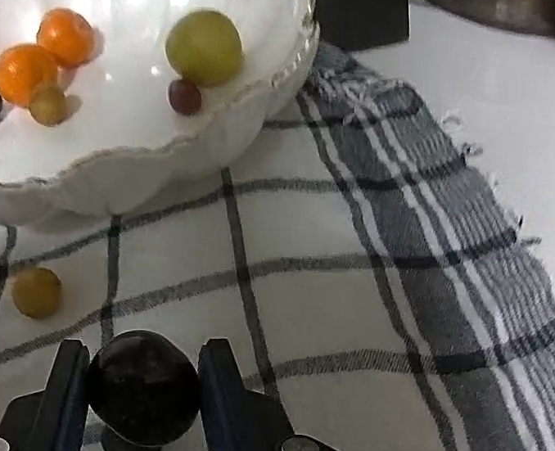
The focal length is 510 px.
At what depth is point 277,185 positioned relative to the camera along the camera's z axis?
260 millimetres

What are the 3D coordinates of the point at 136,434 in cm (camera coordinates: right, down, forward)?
(-3.1, 5.0, 10.9)

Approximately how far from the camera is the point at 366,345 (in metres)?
0.197

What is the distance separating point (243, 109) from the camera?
0.198 metres

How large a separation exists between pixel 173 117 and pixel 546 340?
0.233 m

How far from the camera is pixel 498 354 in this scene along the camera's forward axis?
0.190 metres

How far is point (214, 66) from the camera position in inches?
11.46

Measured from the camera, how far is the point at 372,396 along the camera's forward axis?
18.2cm

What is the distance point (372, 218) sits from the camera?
242 millimetres

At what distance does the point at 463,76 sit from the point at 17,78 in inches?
12.00

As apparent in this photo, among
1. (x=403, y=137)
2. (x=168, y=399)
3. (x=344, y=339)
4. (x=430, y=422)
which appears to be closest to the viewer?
(x=168, y=399)

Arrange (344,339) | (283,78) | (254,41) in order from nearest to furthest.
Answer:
(344,339)
(283,78)
(254,41)

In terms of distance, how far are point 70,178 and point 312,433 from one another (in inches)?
5.10

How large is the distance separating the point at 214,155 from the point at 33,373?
0.400ft

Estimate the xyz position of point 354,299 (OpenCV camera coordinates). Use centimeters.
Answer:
(3.3, 3.1, 21.2)

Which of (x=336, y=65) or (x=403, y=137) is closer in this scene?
(x=403, y=137)

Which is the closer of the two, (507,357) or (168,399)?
(168,399)

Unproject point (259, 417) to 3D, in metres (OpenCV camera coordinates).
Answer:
(-0.002, 0.037, 0.092)

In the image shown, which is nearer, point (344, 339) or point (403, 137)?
point (344, 339)

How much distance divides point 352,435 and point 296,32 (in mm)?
200

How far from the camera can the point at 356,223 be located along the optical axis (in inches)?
9.47

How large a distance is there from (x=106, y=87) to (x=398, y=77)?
0.200m

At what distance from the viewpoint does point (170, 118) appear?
291mm
